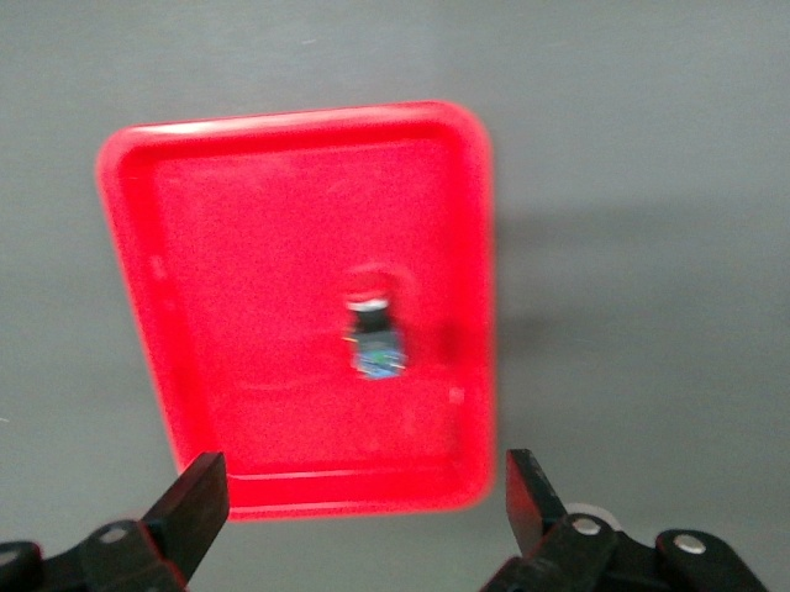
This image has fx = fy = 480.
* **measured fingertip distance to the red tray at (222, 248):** 257 mm.
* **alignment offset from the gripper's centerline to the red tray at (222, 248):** Left by 125 mm, up by 85 mm.
